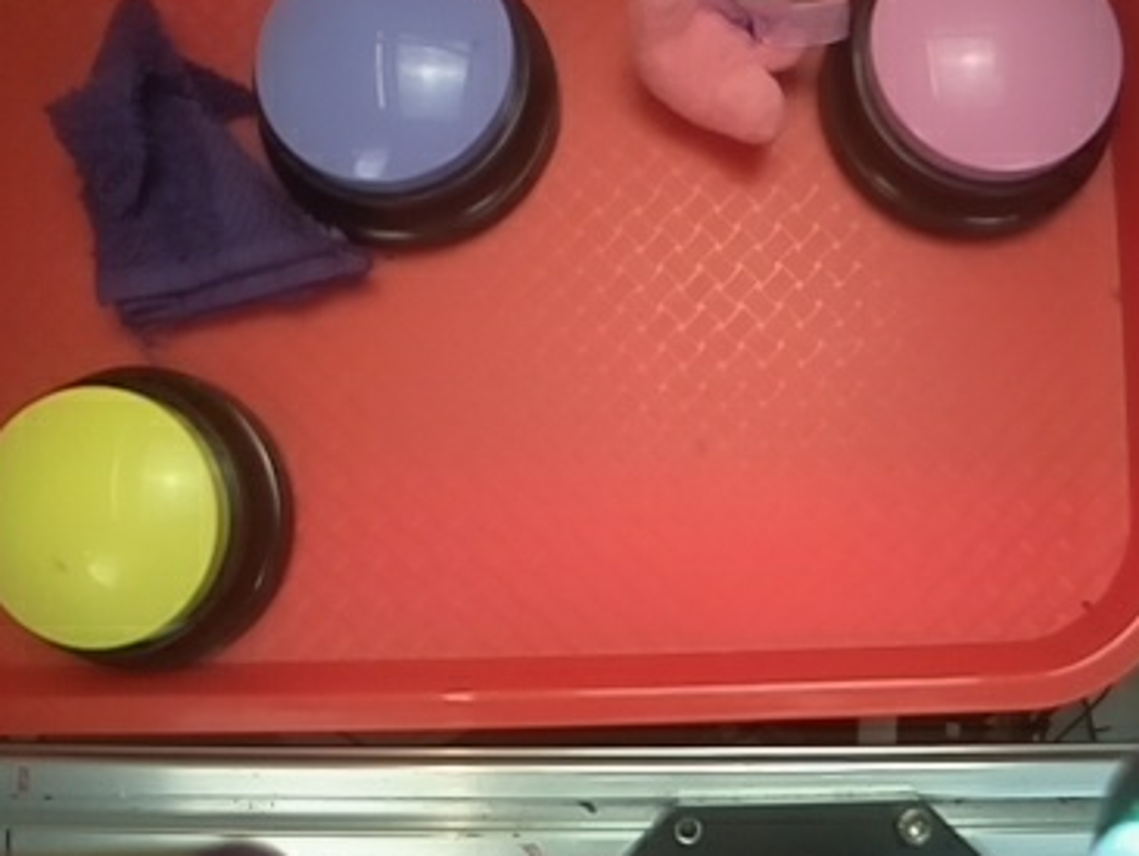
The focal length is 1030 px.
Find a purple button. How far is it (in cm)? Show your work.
Position in the image: (387, 42)
Endpoints: (256, 65), (515, 65)
Apparent size = 515 - 256 = 259 px
True size ≈ 7.0 cm
Depth = focal length · true size / apparent size = 1030 · 7.0 / 259 = 27.8 cm
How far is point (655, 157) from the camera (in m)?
0.302
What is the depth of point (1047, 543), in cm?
30.3
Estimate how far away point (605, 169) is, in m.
0.301
